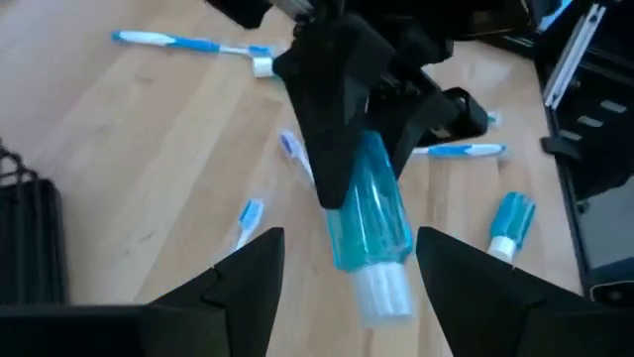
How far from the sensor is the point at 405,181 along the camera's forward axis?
0.359 m

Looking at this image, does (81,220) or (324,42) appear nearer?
(324,42)

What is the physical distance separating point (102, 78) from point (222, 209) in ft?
0.658

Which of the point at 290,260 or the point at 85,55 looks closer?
the point at 290,260

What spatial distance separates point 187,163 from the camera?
313mm

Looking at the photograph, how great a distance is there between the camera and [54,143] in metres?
0.292

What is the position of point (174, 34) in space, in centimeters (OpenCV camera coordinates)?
(-17.9, -18.3, 39.4)

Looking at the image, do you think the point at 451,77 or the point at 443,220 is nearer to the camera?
the point at 443,220

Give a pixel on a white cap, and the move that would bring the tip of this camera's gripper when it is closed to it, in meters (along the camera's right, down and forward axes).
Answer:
(382, 294), offset (0.013, 0.022, 0.008)

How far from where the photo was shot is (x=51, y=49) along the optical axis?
1.124 ft

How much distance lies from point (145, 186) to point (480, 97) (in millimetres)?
451

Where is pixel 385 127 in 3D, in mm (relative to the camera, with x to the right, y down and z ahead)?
(36, -30, 177)

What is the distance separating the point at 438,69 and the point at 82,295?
49.7 cm

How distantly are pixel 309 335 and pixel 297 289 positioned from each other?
0.038 meters

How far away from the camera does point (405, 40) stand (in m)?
0.162

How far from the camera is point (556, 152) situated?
0.436 metres

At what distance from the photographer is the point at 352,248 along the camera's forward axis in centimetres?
13.1

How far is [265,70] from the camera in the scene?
0.384 metres
